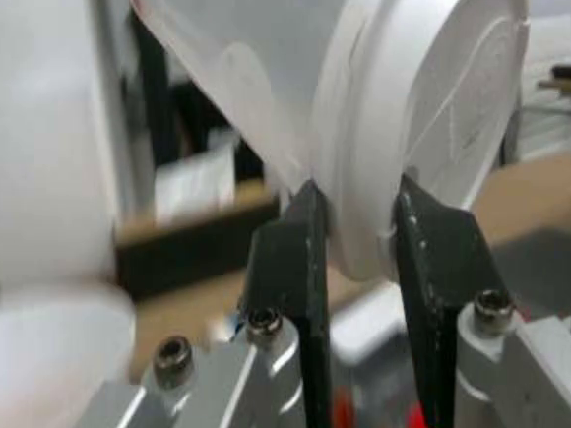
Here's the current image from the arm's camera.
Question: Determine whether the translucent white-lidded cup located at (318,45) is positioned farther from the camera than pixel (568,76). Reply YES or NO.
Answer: NO.

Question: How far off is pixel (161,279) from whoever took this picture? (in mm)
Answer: 634mm.

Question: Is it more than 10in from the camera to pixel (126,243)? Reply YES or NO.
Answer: YES.

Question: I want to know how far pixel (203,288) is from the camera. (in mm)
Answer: That's 631mm.

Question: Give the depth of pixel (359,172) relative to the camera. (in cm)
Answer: 12.4cm or so.

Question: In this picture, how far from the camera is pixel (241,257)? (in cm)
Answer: The depth is 67.2cm.

